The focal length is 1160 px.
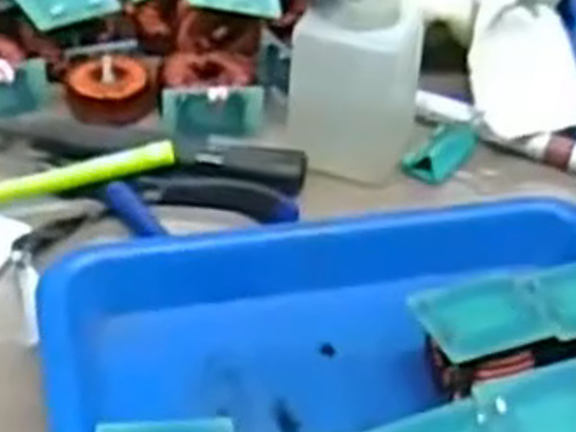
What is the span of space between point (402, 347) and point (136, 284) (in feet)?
0.389

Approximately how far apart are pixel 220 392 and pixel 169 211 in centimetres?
11.4

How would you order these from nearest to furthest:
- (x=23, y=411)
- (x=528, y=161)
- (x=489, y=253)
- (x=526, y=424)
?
(x=526, y=424), (x=23, y=411), (x=489, y=253), (x=528, y=161)

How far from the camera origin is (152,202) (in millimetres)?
566

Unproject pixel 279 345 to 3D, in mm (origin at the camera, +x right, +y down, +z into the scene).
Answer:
(-4, 56, 499)

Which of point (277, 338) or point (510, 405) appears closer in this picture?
point (510, 405)

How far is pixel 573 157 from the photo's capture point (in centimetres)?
61.0

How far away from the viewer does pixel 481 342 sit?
1.437 ft

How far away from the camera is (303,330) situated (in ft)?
1.657

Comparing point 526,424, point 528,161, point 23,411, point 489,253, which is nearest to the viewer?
point 526,424

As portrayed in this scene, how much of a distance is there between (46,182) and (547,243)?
0.238 metres

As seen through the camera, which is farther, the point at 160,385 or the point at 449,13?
the point at 449,13

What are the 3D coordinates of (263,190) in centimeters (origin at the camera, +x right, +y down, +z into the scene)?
(-1.2, -1.2, 56.8)

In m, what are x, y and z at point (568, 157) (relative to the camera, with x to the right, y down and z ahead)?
(0.147, -0.031, 0.606)

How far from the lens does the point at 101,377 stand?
475 mm

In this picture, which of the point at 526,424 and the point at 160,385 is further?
the point at 160,385

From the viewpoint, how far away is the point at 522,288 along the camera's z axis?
1.540 feet

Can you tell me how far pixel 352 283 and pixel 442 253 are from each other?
0.146ft

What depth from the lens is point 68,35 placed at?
0.643m

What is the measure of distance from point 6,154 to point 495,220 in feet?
0.817

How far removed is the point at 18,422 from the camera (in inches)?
18.43

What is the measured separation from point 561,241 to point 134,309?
0.194 m

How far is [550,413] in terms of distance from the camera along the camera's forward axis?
1.348 ft
